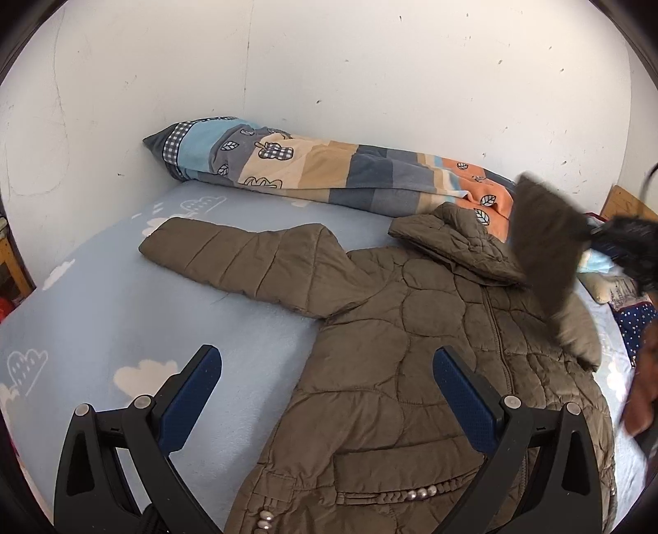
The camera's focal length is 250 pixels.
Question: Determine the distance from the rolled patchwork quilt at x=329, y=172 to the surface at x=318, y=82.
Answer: 57.4 cm

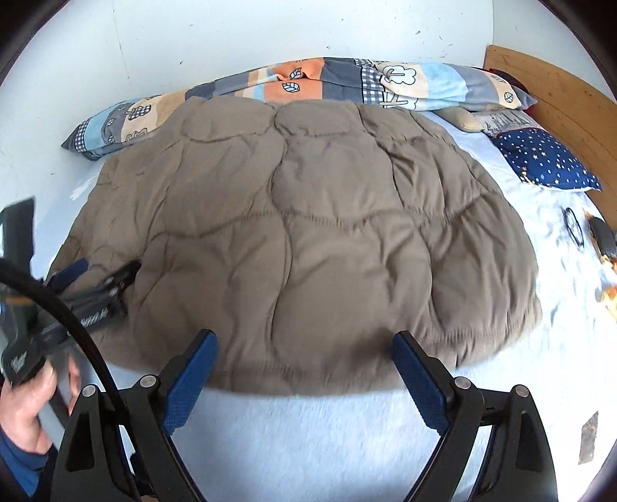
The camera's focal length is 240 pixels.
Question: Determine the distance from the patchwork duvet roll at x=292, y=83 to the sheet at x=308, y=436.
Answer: 78.1 cm

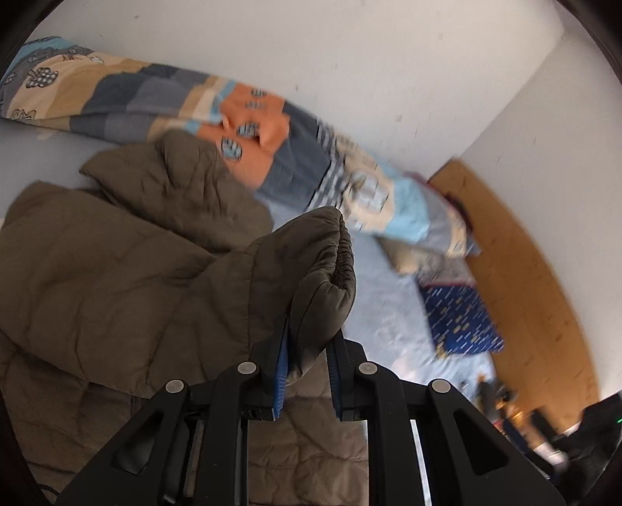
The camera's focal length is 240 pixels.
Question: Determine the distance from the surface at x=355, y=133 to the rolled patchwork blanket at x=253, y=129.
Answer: 59.4 cm

